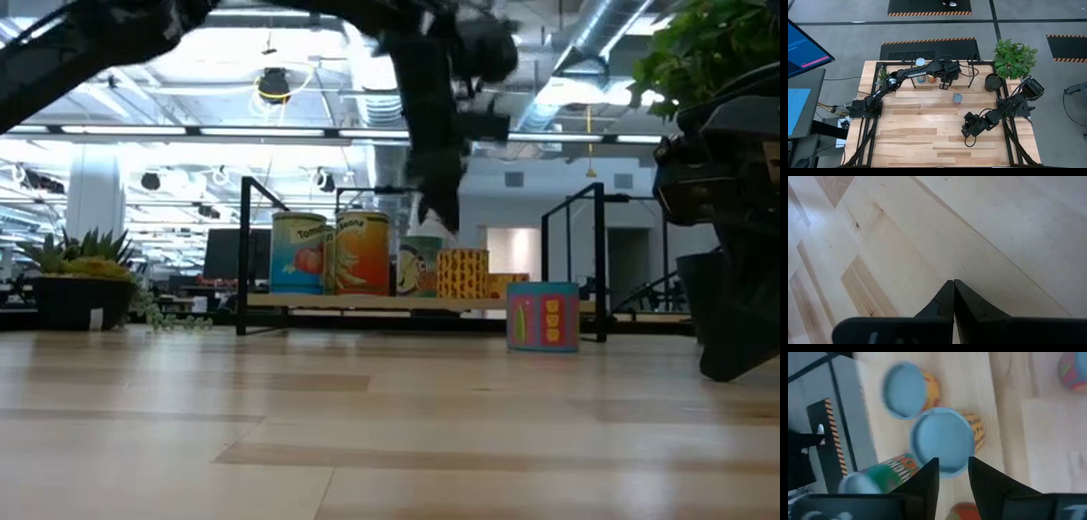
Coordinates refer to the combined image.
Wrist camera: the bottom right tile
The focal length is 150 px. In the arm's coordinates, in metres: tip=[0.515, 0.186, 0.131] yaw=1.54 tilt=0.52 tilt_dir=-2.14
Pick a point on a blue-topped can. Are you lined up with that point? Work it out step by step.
Blue-topped can: pixel (942, 440)
Going straight down, the gripper lands at: (965, 455)
Gap right in the image ~ -0.022 m
Gap up in the image ~ 0.012 m
Image right, in the arm's axes = (cos(yaw), sin(yaw)) = (cos(1.54), sin(1.54)) = (0.031, 1.000)
Image up, in the arm's axes = (-sin(yaw), cos(yaw)) = (-1.000, 0.031)
Move = gap right * image right + gap up * image up = -0.022 * (0.031, 1.000) + 0.012 * (-1.000, 0.031) = (-0.013, -0.022) m
Target = tip + move = (0.515, 0.186) + (-0.013, -0.022) = (0.502, 0.164) m
Length of the move = sqrt((-0.013)**2 + (-0.022)**2) = 0.026 m
Lined up (within 0.02 m)? 0.026 >= 0.02, so no
